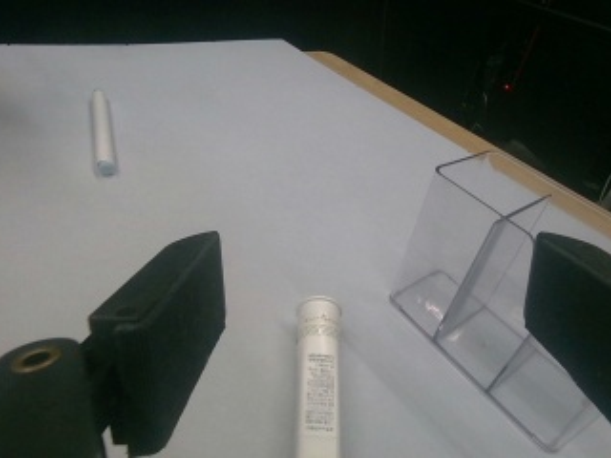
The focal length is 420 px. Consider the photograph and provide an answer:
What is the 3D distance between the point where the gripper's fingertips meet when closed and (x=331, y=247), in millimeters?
198

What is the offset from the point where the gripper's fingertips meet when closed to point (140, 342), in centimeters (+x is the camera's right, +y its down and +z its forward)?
(-4.0, 1.0, -5.0)

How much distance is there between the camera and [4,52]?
0.49 metres

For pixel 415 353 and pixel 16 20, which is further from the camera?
pixel 16 20

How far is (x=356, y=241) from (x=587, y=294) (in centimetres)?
24.4

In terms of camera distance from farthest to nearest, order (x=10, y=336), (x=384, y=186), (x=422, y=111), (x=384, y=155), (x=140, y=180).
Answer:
(x=422, y=111)
(x=384, y=155)
(x=384, y=186)
(x=140, y=180)
(x=10, y=336)

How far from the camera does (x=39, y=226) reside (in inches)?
11.17

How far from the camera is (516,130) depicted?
1.97 m

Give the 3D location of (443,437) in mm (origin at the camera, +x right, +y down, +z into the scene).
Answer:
(71, 106, 206)

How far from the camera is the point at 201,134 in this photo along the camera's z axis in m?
0.41

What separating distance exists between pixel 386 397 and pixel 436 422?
2.8 cm

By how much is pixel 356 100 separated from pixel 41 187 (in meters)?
0.38

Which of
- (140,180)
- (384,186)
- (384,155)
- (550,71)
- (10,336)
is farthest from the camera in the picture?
(550,71)

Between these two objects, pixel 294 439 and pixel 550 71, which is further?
pixel 550 71

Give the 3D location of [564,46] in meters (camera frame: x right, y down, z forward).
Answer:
(1.096, -0.773, 1.680)

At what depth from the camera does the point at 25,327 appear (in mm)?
225

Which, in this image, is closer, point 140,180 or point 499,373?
point 499,373

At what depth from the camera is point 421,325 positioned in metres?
0.26

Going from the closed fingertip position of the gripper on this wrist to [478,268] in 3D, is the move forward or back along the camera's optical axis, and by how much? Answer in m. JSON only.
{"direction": "forward", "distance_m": 0.091}

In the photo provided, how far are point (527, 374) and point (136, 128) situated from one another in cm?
38.1

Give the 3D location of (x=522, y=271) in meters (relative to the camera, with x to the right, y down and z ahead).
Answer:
(0.102, 0.020, 0.189)

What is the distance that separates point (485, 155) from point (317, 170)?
181mm

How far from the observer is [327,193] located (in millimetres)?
365

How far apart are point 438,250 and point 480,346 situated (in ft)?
0.20

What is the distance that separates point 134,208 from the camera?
0.31 m

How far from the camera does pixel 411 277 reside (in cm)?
25.5

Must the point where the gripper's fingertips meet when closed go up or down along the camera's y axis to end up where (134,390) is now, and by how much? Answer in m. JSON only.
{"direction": "down", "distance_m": 0.018}
